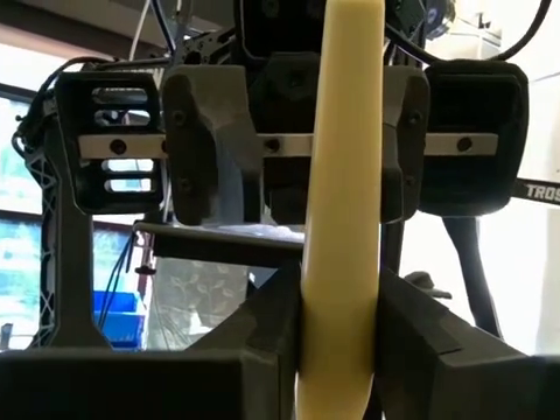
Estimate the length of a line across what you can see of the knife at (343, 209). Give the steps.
Physical size ≈ 1.6 cm
Edge pixels: (306, 208), (380, 211)
Size in the image = √((380 − 306)² + (211 − 208)²) = 74 px
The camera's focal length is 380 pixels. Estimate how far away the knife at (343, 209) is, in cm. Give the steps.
Depth = focal length × physical size ÷ size in the image = 380 × 1.6 ÷ 74 = 8.2 cm
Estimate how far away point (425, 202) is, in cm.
16.9
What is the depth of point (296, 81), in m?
0.156
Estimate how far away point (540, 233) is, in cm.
234.1
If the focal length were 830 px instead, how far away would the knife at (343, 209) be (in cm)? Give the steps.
Depth = focal length × physical size ÷ size in the image = 830 × 1.6 ÷ 74 = 17.9 cm
